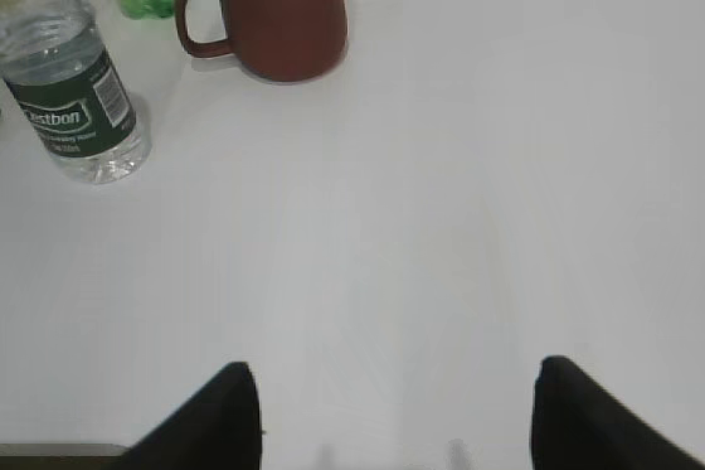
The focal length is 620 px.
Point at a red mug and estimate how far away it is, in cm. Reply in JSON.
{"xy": [286, 40], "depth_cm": 40.6}
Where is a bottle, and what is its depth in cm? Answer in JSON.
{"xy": [57, 69], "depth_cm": 32.2}
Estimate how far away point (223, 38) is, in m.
0.466
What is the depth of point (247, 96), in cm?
42.7
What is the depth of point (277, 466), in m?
0.281
